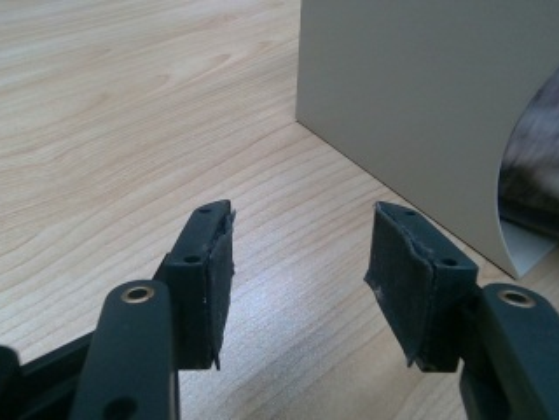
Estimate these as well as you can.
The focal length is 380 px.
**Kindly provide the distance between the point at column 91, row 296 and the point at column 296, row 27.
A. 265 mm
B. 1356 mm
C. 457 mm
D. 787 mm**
A

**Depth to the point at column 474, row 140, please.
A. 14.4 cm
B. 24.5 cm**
A

